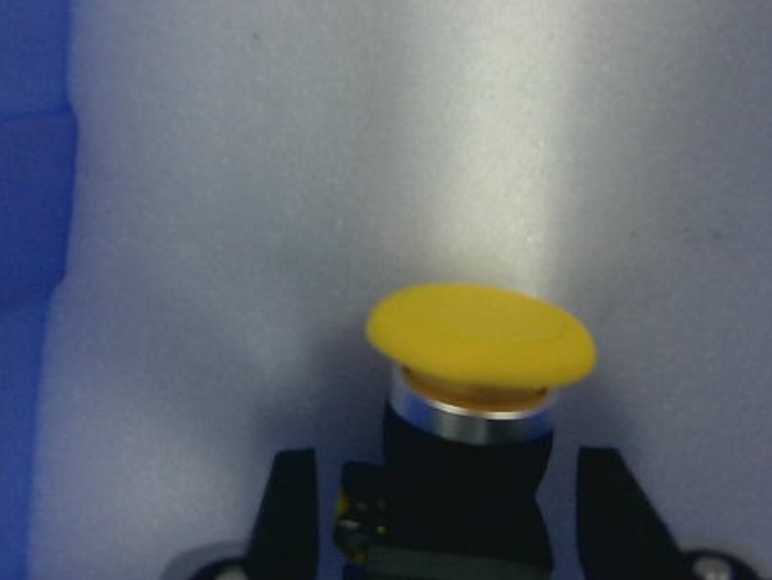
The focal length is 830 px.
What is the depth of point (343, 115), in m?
0.160
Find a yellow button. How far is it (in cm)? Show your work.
Pixel: (455, 332)
Edges: (368, 323), (594, 349)
Span in the image = sqrt((594 - 368)**2 + (349 - 323)**2) = 227 px
Actual span ~ 4.2 cm
Depth = focal length * actual span / span in the image = 830 * 4.2 / 227 = 15.4 cm
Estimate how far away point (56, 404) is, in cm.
16.7
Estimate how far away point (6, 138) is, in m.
0.132
